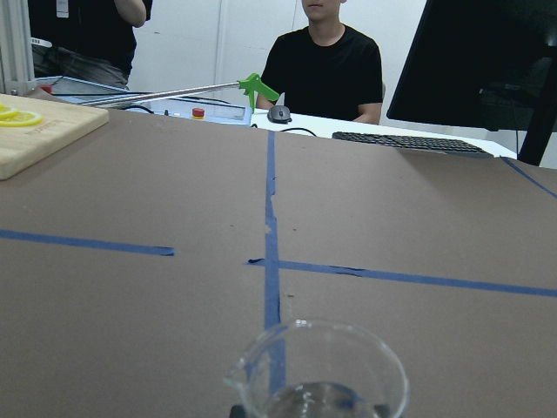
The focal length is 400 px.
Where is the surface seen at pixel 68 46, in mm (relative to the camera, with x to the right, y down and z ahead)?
(-778, -594, 1480)

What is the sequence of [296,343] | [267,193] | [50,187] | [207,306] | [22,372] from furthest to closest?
1. [267,193]
2. [50,187]
3. [207,306]
4. [296,343]
5. [22,372]

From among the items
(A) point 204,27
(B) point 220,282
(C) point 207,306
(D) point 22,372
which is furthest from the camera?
(A) point 204,27

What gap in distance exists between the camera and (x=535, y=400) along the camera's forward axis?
8.53 inches

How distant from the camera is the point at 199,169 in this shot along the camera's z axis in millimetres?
458

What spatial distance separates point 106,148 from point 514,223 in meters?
0.476

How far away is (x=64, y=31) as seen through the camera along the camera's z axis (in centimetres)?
146.1

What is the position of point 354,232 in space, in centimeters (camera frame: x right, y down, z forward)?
(6.9, 2.2, 37.0)

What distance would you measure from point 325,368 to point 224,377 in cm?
5.3

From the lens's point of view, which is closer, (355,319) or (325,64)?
(355,319)

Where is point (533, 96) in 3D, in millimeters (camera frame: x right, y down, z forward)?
(505, -221, 796)

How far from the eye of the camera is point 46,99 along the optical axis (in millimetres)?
600

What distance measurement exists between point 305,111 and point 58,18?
3.172 ft

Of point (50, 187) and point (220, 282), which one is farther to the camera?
point (50, 187)

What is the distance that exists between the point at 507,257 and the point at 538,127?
1.627ft

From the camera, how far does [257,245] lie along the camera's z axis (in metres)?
0.323

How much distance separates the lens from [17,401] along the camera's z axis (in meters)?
0.172

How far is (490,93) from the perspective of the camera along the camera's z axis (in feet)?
2.493

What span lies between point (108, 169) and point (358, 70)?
131.8 centimetres

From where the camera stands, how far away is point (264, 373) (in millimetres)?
204

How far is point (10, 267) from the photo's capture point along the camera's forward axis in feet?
0.826

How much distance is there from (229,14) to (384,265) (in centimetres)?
233.9
